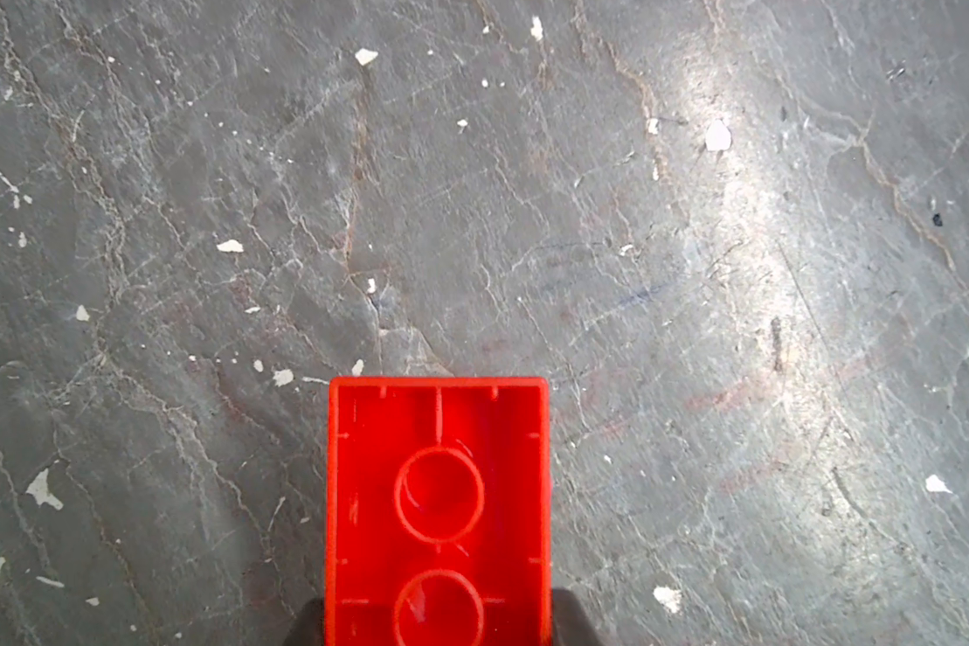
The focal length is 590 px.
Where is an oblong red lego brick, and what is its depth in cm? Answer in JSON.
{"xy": [437, 531], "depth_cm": 8.1}
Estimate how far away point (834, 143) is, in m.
0.152
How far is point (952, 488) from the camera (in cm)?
14.6
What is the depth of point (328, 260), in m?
0.159
